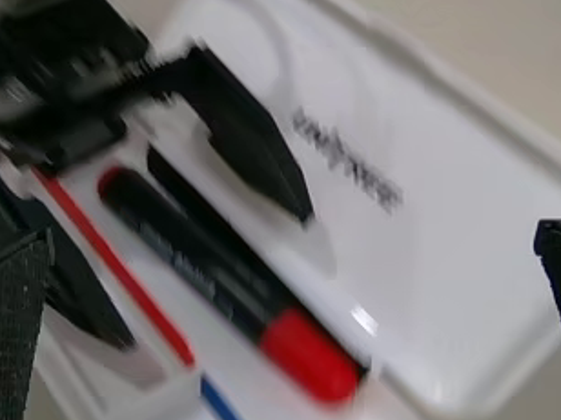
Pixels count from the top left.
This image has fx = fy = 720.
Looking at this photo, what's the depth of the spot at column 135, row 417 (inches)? around 9.0 inches
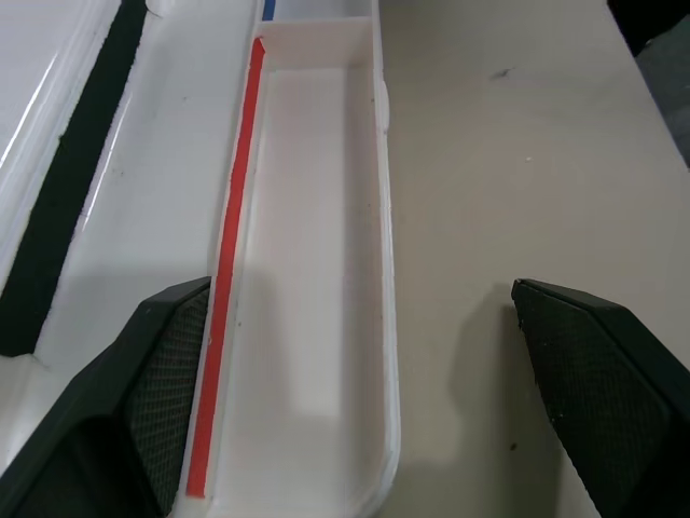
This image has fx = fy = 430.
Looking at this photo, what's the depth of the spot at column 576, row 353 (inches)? around 3.0 inches
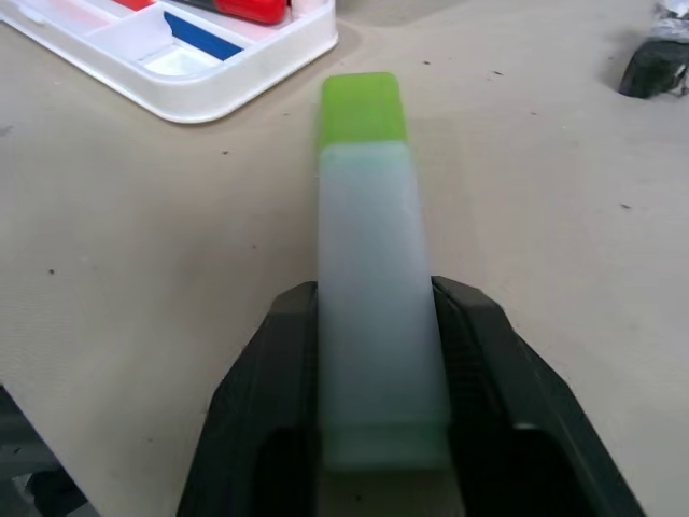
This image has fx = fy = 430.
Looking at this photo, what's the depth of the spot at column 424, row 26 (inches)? around 7.7 inches
